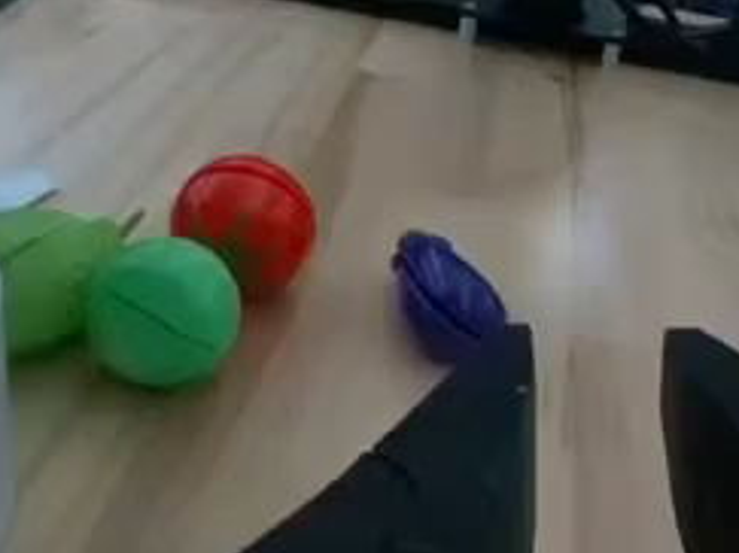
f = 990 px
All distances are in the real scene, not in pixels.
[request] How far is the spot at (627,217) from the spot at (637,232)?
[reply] about 15mm
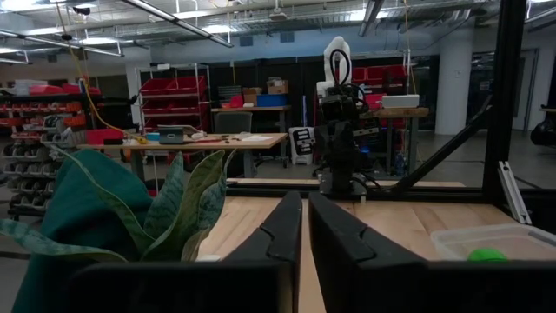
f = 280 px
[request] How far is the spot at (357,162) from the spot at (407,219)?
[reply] about 188mm
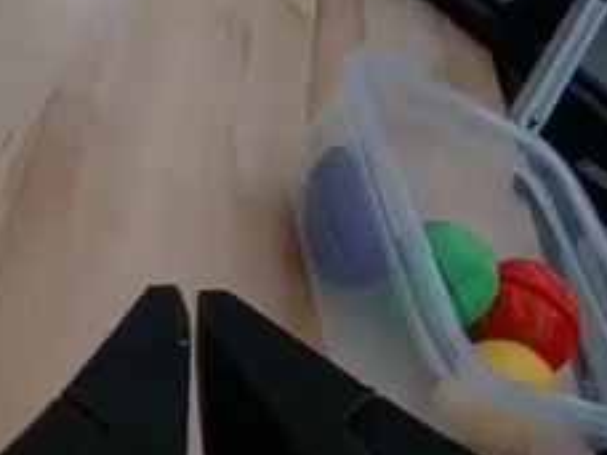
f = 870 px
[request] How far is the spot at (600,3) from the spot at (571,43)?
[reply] about 39mm
